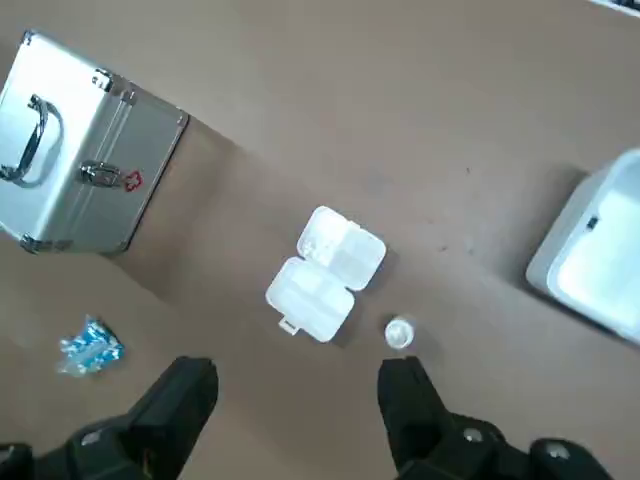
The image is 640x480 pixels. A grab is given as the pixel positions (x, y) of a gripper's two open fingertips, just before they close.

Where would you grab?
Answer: [[381, 319], [420, 339]]

